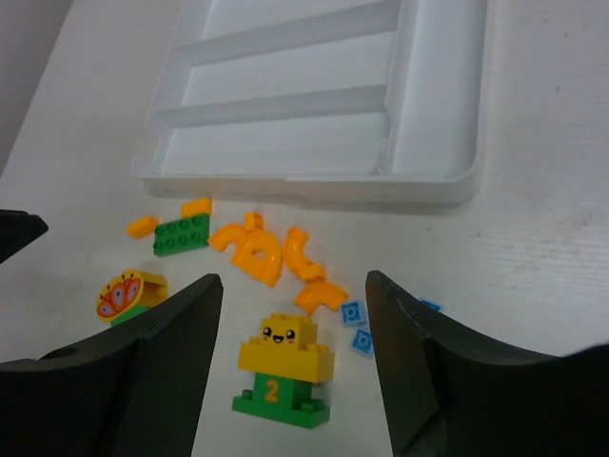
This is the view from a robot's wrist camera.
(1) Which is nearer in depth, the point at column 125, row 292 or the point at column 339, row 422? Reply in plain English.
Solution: It's the point at column 339, row 422.
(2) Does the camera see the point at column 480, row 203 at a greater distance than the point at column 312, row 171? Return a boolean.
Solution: False
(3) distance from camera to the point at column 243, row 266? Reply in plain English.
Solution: Roughly 325 mm.
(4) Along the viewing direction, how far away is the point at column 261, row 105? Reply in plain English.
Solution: About 345 mm from the camera.
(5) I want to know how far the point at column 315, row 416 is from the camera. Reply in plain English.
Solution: About 247 mm.
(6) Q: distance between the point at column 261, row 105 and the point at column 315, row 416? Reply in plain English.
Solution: 262 mm
